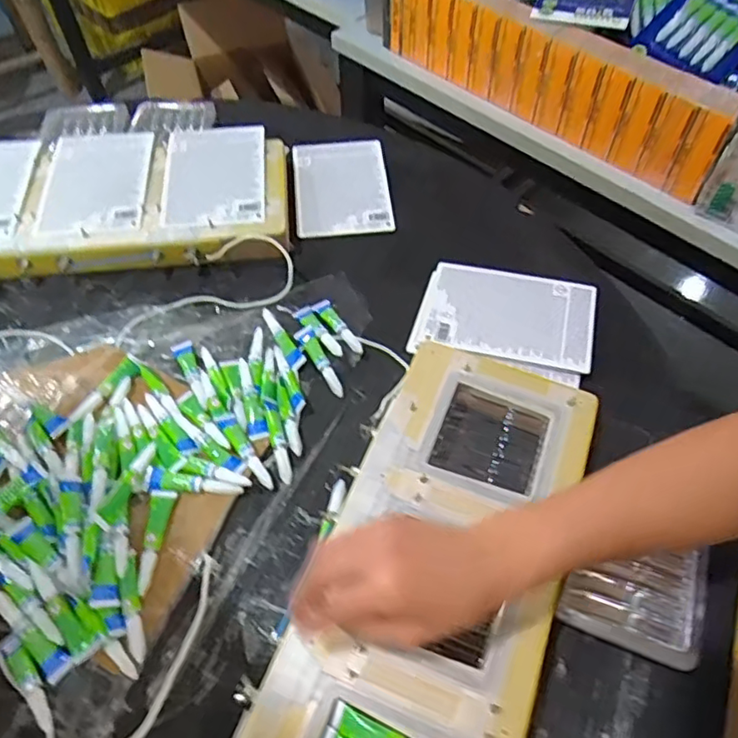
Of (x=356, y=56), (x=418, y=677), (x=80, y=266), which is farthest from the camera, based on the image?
(x=356, y=56)

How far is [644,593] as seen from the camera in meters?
0.455

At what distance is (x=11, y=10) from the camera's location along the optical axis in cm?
201.9

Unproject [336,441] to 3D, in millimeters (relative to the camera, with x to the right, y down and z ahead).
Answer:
(-30, 67, 544)

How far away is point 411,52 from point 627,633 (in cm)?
80.2

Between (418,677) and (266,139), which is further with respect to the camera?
(266,139)

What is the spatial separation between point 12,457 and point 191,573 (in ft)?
0.621

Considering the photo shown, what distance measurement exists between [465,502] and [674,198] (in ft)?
1.602

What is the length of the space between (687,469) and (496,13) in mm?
642

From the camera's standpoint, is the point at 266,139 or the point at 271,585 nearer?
the point at 271,585

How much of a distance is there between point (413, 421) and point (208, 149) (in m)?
0.439

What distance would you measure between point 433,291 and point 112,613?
0.420m

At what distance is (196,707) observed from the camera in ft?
1.387

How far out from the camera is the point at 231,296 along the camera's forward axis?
25.13 inches

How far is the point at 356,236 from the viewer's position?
0.696 metres

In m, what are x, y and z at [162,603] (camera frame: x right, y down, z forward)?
(-0.160, 0.181, 0.458)

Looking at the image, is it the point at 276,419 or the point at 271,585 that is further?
the point at 276,419

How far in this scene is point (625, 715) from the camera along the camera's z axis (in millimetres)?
423

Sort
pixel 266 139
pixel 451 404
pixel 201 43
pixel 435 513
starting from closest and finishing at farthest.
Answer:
pixel 435 513
pixel 451 404
pixel 266 139
pixel 201 43

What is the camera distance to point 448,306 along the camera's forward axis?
623 mm

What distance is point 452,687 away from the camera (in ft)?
1.311

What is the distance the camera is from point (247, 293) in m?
0.642

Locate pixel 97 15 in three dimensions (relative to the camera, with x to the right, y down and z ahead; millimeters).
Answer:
(-1010, -1317, 2205)
